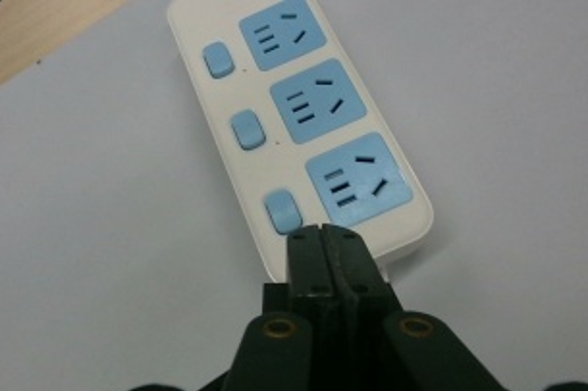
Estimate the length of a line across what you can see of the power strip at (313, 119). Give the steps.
True span ≈ 6.9 cm
Edge pixels: (222, 157), (368, 97)
Apparent span = √((368 − 222)² + (157 − 97)²) = 158 px
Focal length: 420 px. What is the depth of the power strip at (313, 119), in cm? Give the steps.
Depth = focal length × true span / apparent span = 420 × 6.9 / 158 = 18.3 cm
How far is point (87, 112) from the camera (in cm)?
23.8
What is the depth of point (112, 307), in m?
0.20
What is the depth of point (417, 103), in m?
0.21
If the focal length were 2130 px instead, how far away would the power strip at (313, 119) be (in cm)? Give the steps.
Depth = focal length × true span / apparent span = 2130 × 6.9 / 158 = 93.0 cm
